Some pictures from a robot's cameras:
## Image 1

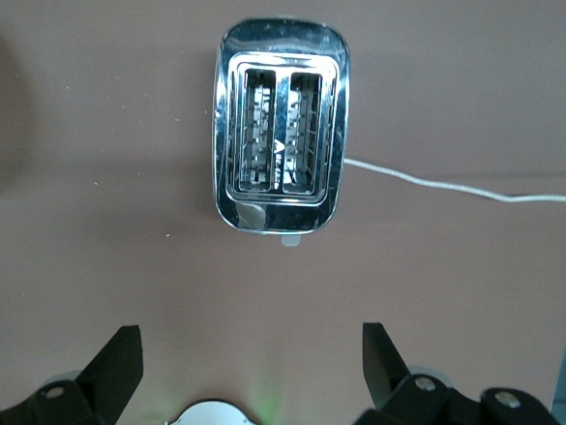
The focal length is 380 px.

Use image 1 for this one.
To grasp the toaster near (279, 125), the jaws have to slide right.
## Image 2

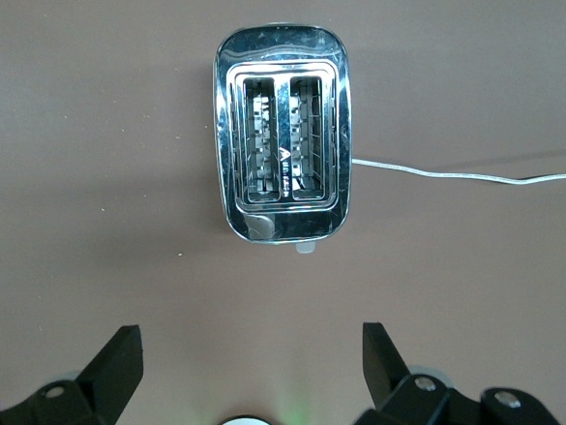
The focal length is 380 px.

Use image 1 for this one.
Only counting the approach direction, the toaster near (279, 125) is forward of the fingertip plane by 27.7 centimetres.
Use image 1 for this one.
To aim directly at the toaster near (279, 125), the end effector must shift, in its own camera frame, up.
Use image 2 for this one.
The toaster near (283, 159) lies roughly 28.3 centimetres from the fingertips.
